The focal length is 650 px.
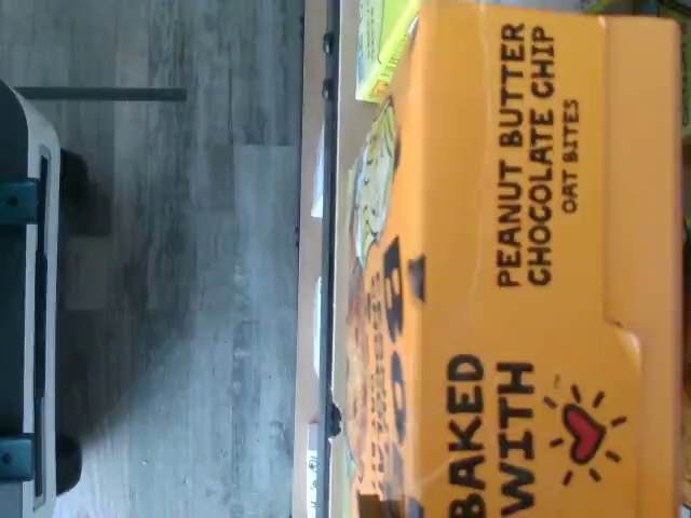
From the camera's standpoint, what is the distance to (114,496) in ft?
3.046

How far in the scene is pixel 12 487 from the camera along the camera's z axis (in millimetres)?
608

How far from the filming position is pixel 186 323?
0.952 meters

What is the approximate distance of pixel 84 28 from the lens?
38.08 inches

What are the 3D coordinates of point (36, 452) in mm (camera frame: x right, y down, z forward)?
(-300, 171, 618)

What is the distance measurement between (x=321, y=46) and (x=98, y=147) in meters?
0.355

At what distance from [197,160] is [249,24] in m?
0.222

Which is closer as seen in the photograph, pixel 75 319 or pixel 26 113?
pixel 26 113

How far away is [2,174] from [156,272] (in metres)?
0.347

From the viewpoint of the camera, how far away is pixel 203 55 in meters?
0.977

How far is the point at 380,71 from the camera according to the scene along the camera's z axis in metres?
0.229

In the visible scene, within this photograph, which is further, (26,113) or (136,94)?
(136,94)

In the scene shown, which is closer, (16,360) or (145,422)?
(16,360)

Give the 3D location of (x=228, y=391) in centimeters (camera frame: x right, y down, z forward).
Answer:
(-18.4, 17.5, 95.1)

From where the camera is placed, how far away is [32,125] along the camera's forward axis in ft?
2.102

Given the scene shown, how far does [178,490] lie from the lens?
93.6 cm

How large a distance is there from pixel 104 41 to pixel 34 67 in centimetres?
10.8

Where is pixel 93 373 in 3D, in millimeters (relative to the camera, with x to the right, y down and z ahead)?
(-373, 147, 936)

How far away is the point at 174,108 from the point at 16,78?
229 mm

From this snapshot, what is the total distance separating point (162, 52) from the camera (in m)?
0.973

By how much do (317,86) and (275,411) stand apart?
1.540 ft
